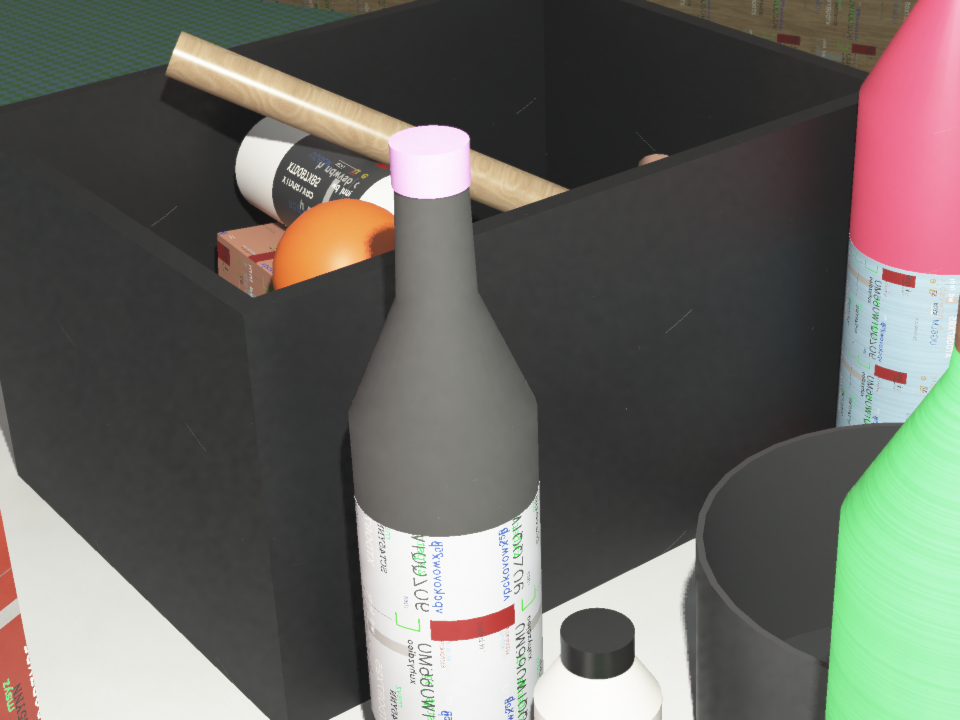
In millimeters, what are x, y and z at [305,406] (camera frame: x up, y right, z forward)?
(-20, -74, 755)

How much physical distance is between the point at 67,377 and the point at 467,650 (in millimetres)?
300

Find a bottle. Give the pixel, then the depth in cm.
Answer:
[445, 469], 68.3 cm

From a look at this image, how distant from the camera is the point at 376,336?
2.510 feet

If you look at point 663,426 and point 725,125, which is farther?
point 725,125

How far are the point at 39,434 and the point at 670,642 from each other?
365mm

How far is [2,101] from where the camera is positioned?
3.82 metres

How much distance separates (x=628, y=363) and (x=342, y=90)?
296 mm

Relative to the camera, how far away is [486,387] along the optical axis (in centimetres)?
68.4

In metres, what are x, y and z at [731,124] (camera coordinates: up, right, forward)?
(0.136, 0.145, 1.027)

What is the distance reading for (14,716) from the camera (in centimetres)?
77.2

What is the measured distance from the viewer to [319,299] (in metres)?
0.74

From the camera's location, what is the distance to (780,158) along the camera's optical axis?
88.4cm

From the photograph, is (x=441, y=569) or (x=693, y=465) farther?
(x=693, y=465)

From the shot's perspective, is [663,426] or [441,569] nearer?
[441,569]

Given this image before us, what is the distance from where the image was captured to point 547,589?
0.90 meters

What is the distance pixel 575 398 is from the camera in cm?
85.7

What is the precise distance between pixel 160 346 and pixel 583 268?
197 mm
